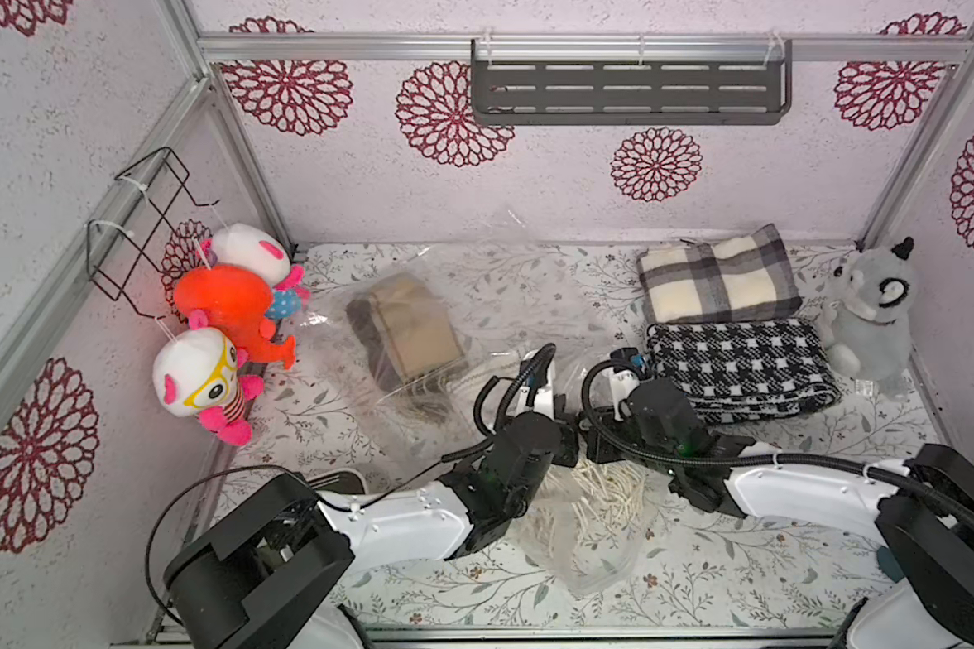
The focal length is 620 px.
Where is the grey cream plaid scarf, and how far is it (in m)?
(750, 274), 1.093 m
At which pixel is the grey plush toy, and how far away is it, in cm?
(864, 323), 96.2 cm
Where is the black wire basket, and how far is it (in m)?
(127, 242), 0.766 m
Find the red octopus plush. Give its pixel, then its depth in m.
(238, 306), 0.910 m
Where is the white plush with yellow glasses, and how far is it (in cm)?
(199, 373), 81.4 cm
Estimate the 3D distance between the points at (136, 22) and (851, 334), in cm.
113.3
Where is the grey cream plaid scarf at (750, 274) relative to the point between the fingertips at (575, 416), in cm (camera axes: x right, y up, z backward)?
31.8, 21.4, -21.2
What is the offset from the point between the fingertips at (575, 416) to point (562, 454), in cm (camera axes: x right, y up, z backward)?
-2.1, -3.0, 9.9
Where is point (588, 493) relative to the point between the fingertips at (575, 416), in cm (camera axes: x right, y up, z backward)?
1.6, -9.4, 5.1
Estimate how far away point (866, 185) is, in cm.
118.0
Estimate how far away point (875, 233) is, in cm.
123.6
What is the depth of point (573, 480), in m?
0.831
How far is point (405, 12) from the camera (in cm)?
91.7
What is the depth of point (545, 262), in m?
1.213
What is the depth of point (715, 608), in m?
0.815
